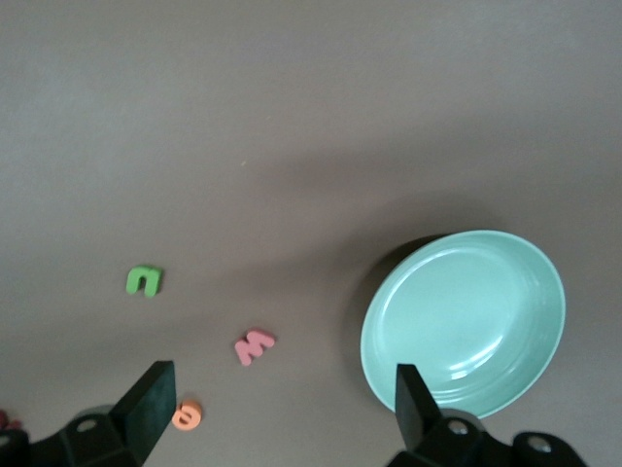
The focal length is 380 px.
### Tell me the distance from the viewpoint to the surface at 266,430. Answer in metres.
0.368

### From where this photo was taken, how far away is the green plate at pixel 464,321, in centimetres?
36.0

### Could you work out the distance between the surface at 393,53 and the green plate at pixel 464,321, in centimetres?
24.8

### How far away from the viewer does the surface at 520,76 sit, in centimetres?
31.1

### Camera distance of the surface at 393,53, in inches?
11.5

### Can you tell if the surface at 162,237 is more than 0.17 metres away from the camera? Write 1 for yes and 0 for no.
1

